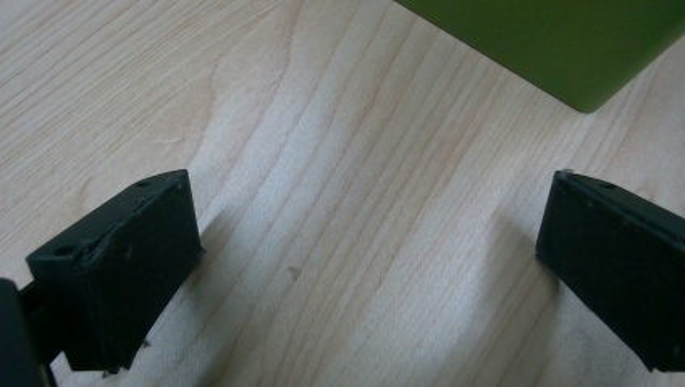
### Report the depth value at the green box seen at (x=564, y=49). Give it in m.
0.102 m.

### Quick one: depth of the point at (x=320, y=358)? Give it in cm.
8.4 cm.

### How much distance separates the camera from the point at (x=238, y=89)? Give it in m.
0.115 m.

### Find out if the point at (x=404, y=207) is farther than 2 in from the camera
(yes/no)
Yes.

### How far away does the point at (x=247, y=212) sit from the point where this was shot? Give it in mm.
99 mm.

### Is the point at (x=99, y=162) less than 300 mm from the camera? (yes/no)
Yes.

